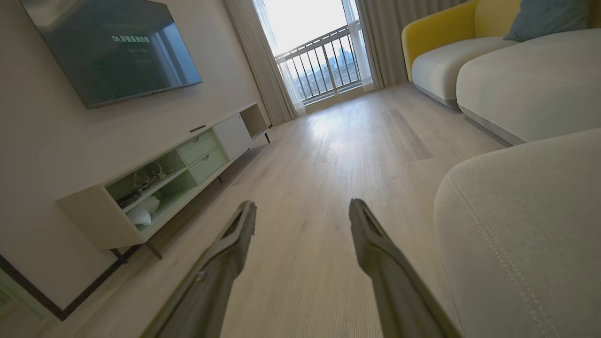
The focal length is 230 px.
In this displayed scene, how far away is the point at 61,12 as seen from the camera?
1270 millimetres

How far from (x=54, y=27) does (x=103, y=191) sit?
41.45 inches

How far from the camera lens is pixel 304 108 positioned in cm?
372.8

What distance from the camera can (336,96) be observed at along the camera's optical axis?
3559mm

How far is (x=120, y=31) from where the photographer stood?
1.600 meters

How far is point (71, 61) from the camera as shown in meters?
1.275

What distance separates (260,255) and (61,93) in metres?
1.457

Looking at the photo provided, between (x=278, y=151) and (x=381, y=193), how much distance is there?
1.440 m

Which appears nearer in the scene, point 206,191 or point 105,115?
point 105,115

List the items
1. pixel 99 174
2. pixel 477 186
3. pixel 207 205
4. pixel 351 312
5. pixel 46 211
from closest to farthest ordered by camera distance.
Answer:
pixel 477 186
pixel 351 312
pixel 46 211
pixel 99 174
pixel 207 205

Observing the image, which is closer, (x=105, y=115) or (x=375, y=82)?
(x=105, y=115)

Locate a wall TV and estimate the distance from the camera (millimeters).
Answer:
(113, 42), 1527 millimeters

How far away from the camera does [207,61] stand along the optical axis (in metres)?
2.617

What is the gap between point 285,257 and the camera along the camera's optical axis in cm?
92.5

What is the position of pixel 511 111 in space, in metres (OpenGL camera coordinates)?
(0.825, 0.225, -0.883)

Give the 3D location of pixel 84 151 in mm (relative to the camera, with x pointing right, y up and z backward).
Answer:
(-1250, 103, -1314)

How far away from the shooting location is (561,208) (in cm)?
25.9

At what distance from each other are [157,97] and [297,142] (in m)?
1.303

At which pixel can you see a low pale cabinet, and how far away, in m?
(159, 183), 1.370 m
